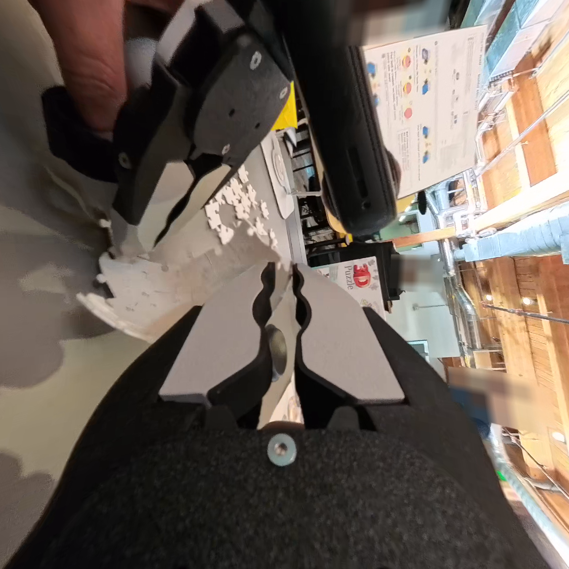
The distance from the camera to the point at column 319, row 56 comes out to 0.083 m.
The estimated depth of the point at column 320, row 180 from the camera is 0.506 m.
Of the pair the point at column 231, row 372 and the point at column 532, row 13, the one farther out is the point at column 532, row 13.
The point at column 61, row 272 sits 0.134 m from the camera.
